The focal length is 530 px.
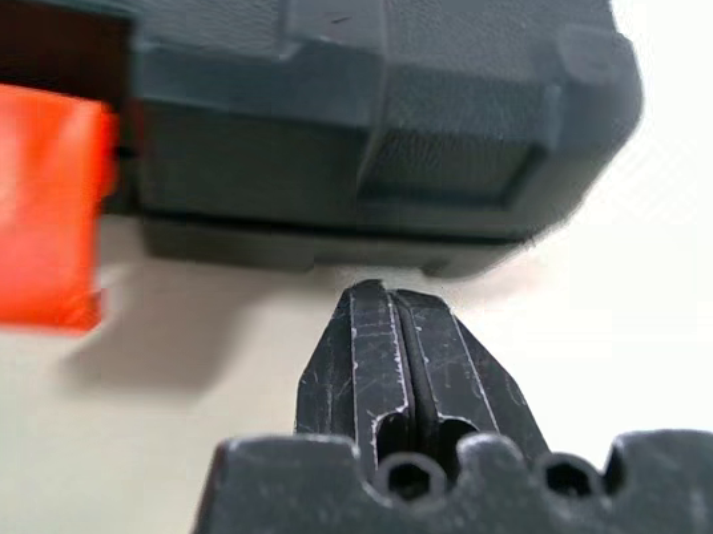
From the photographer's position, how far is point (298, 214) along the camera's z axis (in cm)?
10.4

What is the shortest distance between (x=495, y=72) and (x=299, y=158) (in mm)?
38

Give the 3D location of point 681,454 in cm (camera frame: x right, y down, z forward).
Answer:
(3.1, 1.8, 4.9)

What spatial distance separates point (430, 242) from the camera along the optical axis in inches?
4.63

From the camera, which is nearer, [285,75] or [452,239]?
[285,75]

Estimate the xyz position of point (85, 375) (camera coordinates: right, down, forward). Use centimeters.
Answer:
(-5.5, 2.2, 10.5)

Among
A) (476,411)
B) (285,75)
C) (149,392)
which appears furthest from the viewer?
(149,392)

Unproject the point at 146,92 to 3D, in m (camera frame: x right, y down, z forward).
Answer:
(-0.030, -0.025, 0.077)

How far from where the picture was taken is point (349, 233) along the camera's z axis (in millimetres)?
112

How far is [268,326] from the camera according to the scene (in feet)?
0.400

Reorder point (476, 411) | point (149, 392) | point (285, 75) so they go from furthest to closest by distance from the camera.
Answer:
point (149, 392) → point (285, 75) → point (476, 411)

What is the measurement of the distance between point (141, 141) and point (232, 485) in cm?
6.0

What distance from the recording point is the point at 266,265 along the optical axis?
12.4cm

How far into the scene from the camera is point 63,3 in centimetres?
7.5

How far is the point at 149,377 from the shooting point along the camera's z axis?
0.109 metres

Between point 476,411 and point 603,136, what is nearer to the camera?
point 476,411

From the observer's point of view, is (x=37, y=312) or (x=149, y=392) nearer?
(x=37, y=312)

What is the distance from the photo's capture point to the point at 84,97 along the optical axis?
88 mm

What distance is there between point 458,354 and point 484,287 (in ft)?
0.213

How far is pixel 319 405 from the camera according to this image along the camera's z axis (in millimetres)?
66

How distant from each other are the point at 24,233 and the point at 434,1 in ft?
0.255

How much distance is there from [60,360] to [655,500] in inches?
4.10

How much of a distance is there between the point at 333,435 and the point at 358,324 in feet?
0.063
